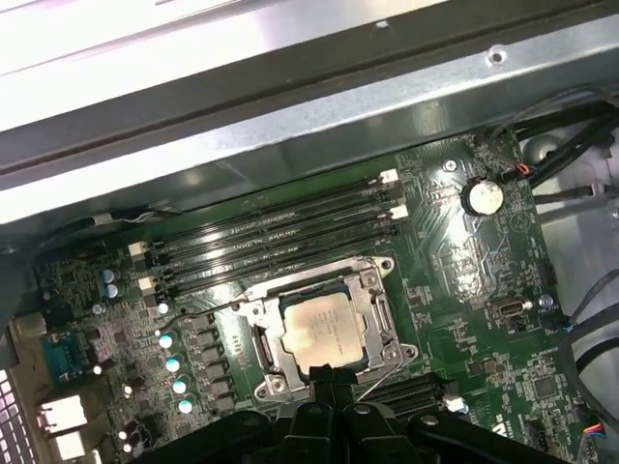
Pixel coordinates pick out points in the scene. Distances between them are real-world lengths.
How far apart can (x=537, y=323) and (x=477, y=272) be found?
0.050 meters

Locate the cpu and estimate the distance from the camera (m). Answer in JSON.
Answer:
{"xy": [328, 328], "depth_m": 0.228}

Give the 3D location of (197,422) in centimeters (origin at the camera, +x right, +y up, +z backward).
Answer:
(-7.0, -11.8, -24.0)

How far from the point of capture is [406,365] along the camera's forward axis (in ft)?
0.776

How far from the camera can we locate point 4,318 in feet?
0.601

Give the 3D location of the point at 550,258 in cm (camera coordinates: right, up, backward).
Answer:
(15.7, -1.4, -24.7)

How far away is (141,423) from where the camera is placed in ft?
0.777

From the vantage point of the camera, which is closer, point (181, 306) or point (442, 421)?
point (442, 421)

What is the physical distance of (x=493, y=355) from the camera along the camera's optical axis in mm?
236

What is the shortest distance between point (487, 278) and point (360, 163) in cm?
10.6

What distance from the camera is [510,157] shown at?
9.07 inches

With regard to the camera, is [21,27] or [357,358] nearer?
[357,358]

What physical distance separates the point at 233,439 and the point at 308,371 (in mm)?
133

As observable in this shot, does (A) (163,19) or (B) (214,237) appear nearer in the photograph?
(B) (214,237)

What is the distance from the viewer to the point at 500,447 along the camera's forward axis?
0.095 metres

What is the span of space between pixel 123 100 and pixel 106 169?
1.5 cm

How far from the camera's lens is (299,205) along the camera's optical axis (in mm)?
231

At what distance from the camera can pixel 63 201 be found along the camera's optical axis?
3.28 inches
